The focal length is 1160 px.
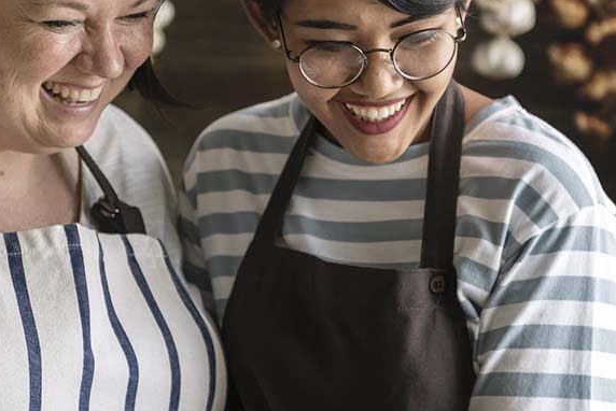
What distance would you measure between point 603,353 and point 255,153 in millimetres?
504

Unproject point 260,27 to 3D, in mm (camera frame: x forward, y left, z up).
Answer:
(1335, 55, 205)

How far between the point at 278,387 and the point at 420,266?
234 millimetres

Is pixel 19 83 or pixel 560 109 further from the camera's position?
pixel 560 109

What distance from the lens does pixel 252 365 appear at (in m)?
1.40

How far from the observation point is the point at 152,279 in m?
1.39

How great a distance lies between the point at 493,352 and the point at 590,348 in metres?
0.10

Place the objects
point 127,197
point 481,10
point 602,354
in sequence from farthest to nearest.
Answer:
point 481,10 → point 127,197 → point 602,354

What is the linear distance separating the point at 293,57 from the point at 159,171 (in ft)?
1.12

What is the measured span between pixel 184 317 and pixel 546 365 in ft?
1.43

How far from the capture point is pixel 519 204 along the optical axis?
1.23 meters

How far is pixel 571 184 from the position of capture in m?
1.23

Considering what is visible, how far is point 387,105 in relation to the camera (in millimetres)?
1261

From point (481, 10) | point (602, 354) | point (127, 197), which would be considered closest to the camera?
point (602, 354)

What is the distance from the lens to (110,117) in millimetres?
1548

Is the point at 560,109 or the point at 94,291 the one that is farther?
the point at 560,109

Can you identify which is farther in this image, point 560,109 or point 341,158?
point 560,109

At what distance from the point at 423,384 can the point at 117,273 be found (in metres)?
0.37

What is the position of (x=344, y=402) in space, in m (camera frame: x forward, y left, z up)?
(1.32, -0.04, -0.22)

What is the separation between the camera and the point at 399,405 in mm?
1279

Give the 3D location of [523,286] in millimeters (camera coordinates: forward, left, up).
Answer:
(1212, -224, -84)

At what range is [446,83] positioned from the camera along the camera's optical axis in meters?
1.26

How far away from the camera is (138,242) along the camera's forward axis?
1.39 metres
